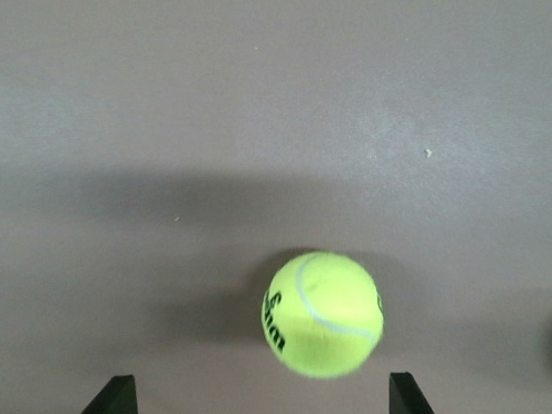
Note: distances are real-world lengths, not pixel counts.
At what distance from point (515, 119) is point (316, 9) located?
13.3cm

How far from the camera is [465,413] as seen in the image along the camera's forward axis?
26.1cm

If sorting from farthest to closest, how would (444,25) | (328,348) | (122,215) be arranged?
(122,215) > (444,25) > (328,348)

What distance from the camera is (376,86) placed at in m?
0.254

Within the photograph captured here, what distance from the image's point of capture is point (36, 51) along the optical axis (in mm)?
272

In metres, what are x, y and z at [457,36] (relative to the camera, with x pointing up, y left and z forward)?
(0.098, -0.105, 0.248)

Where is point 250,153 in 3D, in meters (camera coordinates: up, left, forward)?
(0.032, 0.015, 0.264)

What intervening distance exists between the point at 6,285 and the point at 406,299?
0.259 m

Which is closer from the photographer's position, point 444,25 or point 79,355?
point 444,25

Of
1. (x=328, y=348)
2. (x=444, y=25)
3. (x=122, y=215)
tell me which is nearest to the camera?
(x=328, y=348)

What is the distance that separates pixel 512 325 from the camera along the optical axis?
10.06 inches

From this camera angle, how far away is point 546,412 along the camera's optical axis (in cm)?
25.7

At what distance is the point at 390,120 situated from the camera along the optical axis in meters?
0.255

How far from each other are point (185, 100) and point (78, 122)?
2.71 inches

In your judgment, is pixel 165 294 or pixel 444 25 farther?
pixel 165 294

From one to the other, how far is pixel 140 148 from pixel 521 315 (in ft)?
0.839

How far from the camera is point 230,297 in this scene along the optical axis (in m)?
0.271

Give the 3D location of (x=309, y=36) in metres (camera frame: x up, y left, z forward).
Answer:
(0.100, -0.020, 0.256)

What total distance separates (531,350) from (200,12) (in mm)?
287

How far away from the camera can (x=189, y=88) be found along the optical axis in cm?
26.5

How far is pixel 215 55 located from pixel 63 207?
13.5 cm

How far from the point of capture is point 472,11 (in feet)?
0.808
